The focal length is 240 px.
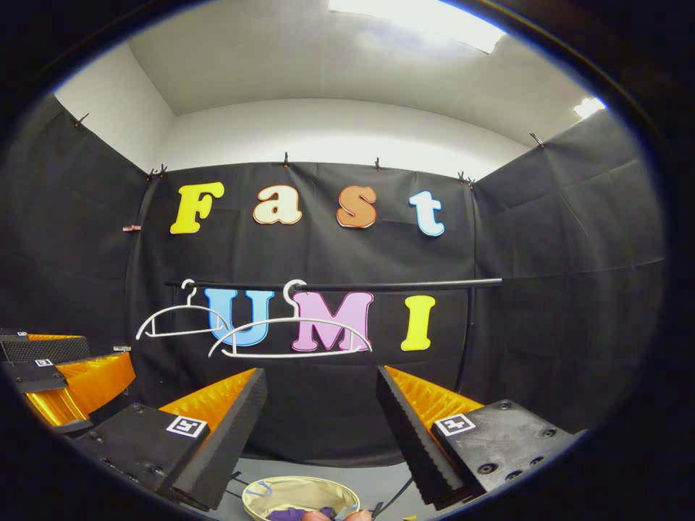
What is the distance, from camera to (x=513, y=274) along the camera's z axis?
0.920m

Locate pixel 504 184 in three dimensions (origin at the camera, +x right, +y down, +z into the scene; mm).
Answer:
(886, -478, 1016)

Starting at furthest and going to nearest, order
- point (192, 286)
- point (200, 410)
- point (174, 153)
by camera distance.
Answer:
point (174, 153) → point (192, 286) → point (200, 410)

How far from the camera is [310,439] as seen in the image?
0.814 meters

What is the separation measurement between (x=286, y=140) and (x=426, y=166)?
3.415ft

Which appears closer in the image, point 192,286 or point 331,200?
point 192,286

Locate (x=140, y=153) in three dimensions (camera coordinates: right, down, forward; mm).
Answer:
(-1607, -1020, 1102)

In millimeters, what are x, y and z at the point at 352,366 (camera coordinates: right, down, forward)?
(36, 537, 943)

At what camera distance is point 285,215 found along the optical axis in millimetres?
1021

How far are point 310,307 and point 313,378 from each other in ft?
1.218

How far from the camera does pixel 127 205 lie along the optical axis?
79.9 cm

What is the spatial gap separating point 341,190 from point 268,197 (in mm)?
353

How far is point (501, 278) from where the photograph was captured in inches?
39.01

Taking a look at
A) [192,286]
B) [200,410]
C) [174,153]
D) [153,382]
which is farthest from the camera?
[174,153]

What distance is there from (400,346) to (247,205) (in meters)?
1.040

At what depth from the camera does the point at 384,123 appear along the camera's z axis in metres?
1.620

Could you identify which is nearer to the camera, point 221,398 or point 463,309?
point 221,398

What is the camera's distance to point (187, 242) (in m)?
0.906

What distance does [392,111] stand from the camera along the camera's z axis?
1.674 meters

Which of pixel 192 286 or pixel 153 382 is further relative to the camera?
pixel 153 382

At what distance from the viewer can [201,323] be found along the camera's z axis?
87.8 cm

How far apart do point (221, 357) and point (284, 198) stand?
895 millimetres

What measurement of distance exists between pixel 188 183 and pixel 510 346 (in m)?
1.865
